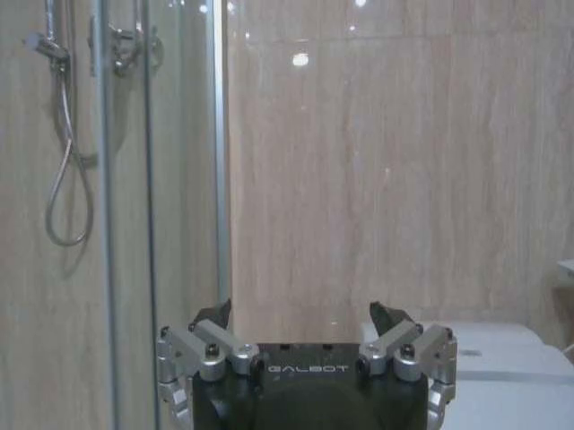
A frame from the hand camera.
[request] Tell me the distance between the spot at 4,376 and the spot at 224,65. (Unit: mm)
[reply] 1052 millimetres
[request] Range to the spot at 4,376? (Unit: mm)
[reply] 956 millimetres
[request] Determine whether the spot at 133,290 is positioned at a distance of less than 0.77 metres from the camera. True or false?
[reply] true
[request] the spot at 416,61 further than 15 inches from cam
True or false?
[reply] true
